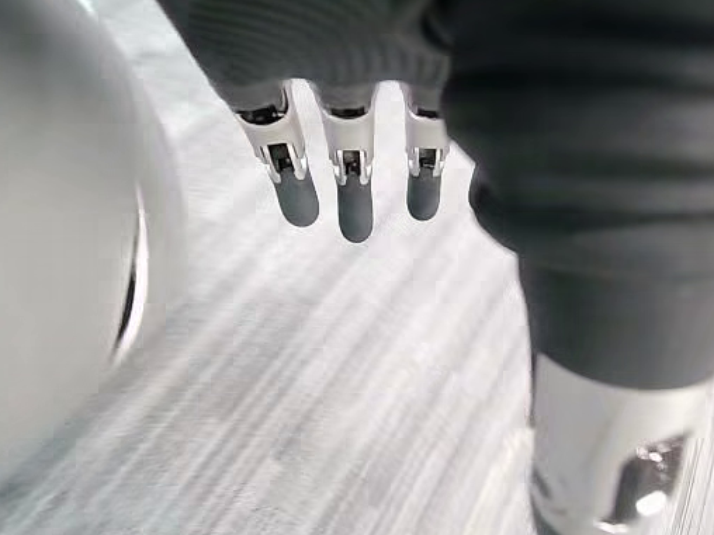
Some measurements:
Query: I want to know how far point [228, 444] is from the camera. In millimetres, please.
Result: It's roughly 536 millimetres from the lens.
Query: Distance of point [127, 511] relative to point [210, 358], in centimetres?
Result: About 18.6 centimetres apart.
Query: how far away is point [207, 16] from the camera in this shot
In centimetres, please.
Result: Around 7.0 centimetres.
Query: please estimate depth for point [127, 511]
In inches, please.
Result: Around 18.7 inches.
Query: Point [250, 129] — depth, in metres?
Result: Close to 0.135 metres.
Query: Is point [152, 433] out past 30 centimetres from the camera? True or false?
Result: True
